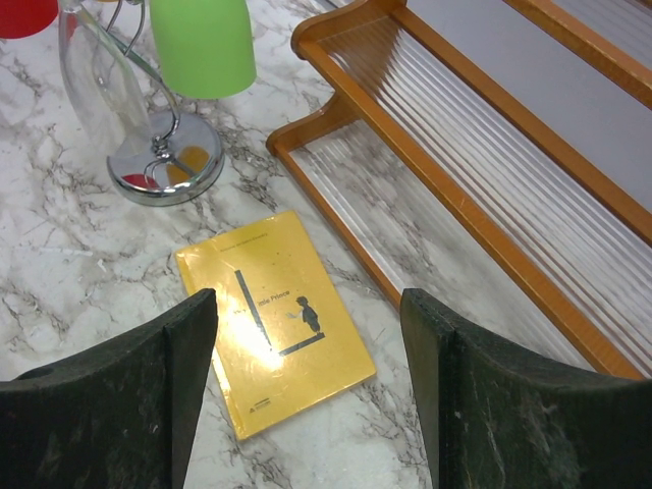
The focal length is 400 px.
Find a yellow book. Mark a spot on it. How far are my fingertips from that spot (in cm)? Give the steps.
Where the fingertips would meet: at (309, 295), depth: about 14.9 cm
Yellow book: at (290, 348), depth: about 41.1 cm
Forward = object depth - fingertip depth = 41.1 - 14.9 = 26.2 cm
Right of the fingertips: about -3.1 cm
Down from the fingertips: about 8.7 cm
Total distance = sqrt(forward^2 + right^2 + down^2) = sqrt(26.2^2 + (-3.1)^2 + 8.7^2) = 27.8 cm
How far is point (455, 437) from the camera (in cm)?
9.2
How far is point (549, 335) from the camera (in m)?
0.450
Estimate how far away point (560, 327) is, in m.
0.292
